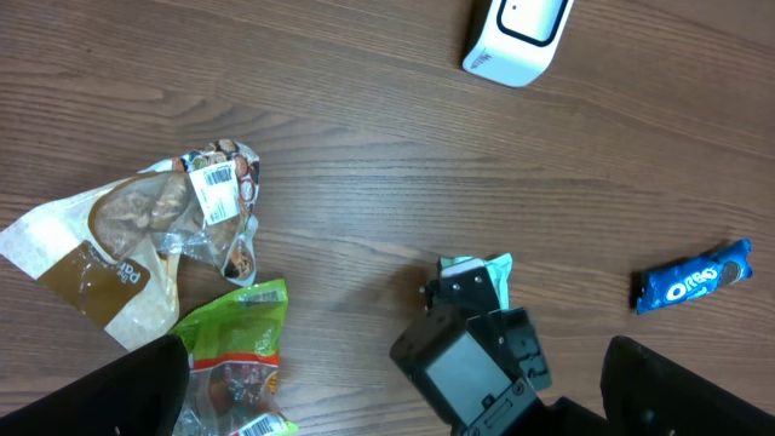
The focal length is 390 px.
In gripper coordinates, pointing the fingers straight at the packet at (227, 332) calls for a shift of 15.3 cm to the left and 18.7 cm down.
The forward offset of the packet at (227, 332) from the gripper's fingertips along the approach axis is 21.4 cm.
